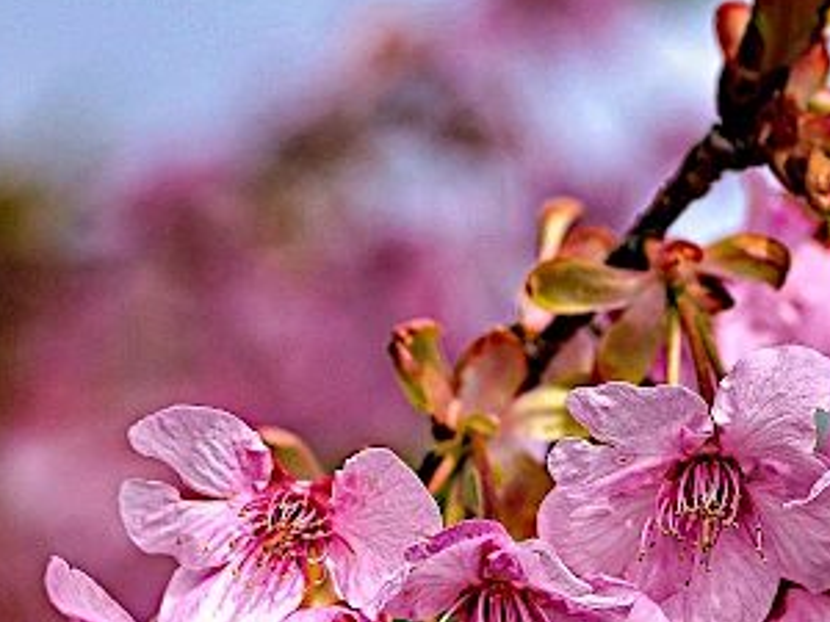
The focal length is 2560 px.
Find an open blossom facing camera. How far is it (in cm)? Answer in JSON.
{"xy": [715, 496], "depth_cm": 24.5}
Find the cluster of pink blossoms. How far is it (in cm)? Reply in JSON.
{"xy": [596, 612], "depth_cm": 23.6}
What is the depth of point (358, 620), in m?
0.241
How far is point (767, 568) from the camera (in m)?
0.242
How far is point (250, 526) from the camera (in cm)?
24.7
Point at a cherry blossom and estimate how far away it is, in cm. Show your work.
Location: (261, 529)
Edges: (123, 521), (435, 529)
Apparent size = √((435 − 123)² + (529 − 521)²) = 312 px
Real size ≈ 3.0 cm
Distance from the camera = focal length × real size ÷ apparent size = 2560 × 3.0 ÷ 312 = 24.6 cm
